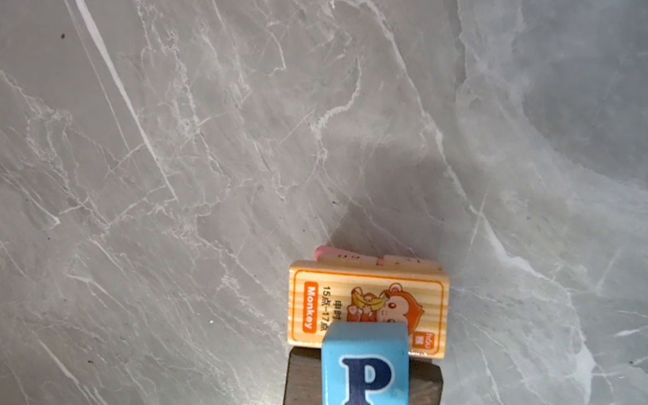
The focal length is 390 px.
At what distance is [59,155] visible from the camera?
0.233m

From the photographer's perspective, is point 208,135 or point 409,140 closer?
point 409,140

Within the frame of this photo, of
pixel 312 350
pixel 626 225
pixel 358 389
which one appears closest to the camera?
pixel 358 389

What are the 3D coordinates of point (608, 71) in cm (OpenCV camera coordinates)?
(13.7, -5.9, 17.5)

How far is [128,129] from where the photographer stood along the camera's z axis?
0.737 feet

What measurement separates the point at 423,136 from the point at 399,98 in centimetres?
2.1

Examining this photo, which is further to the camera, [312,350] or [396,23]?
[396,23]

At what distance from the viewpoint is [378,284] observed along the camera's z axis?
139mm

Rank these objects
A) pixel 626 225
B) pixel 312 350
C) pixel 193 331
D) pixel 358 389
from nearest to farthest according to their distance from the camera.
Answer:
pixel 358 389
pixel 312 350
pixel 626 225
pixel 193 331

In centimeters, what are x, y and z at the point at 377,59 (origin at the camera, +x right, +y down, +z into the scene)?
(2.8, -6.6, 19.8)

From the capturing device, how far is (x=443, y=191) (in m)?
0.191

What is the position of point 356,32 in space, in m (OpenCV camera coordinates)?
(0.018, -0.078, 0.200)

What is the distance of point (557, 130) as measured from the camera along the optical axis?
0.591ft

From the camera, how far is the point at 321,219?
20.4 centimetres

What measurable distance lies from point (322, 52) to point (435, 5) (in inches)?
2.33

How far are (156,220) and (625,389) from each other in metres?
0.261

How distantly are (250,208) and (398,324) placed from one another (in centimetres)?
11.0

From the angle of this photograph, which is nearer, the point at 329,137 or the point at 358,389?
the point at 358,389

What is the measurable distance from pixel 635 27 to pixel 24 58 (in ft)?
1.018

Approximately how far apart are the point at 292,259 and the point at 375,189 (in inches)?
2.20

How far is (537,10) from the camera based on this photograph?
0.182m

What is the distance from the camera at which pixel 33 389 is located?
0.788 ft

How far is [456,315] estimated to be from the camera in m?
0.190
